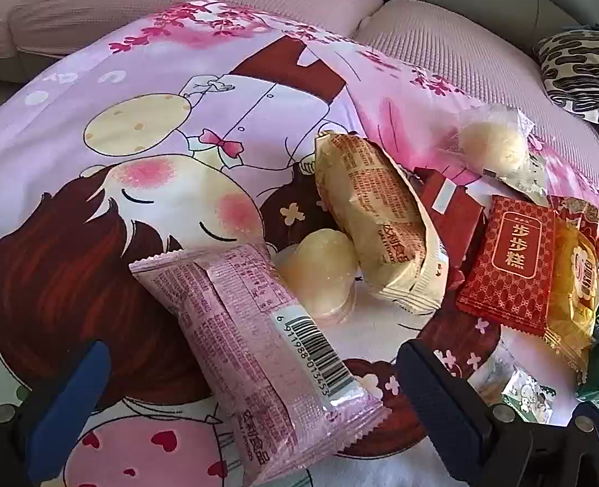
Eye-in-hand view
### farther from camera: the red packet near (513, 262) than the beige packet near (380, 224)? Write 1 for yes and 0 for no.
1

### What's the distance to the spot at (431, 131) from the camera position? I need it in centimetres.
26.7cm

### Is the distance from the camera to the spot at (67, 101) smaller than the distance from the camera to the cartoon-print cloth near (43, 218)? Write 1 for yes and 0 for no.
0

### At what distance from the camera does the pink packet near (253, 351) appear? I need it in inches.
4.4in

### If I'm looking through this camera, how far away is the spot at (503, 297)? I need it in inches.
6.8in

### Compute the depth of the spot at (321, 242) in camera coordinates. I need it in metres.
0.143m

